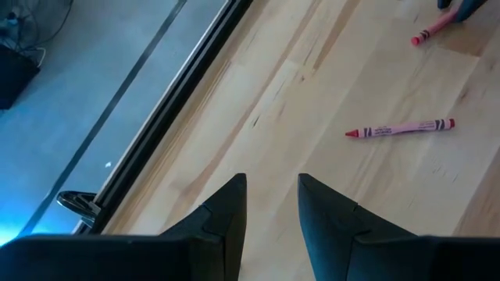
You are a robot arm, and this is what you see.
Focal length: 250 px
If this photo were printed mirror-reversed across a two-page spread, which page would the red crayon at (x=447, y=19) be on, right or left?
A. right
B. left
Answer: B
To approach the red crayon at (x=447, y=19) from its side facing toward the gripper, should you come in from the right or left, in the camera's view?
A. left
B. right
Answer: A
Suppose the image is rotated 180 degrees. Which of the purple crayon at (x=443, y=124) or the red crayon at (x=447, y=19) would end up nearer the top edge?
A. the red crayon
B. the purple crayon
Answer: B
